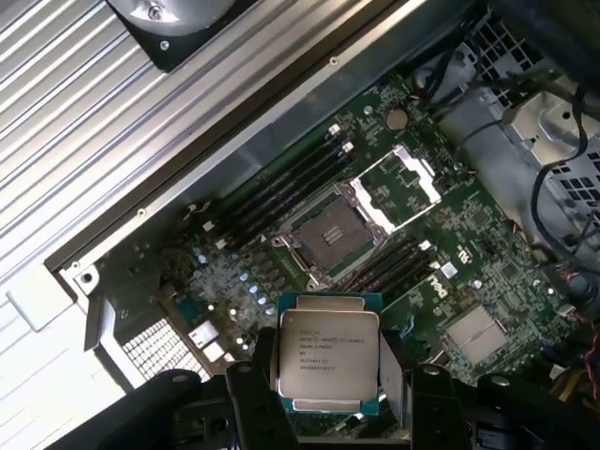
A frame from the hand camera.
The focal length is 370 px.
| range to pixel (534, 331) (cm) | 36.0 |
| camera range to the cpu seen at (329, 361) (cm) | 15.8 |
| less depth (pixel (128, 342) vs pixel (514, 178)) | pixel (128, 342) |
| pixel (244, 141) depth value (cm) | 21.0 |
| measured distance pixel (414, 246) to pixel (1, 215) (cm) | 43.0 |
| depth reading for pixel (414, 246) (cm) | 35.0 |
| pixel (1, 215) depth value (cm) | 39.0 |
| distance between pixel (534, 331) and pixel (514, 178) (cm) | 15.2 |
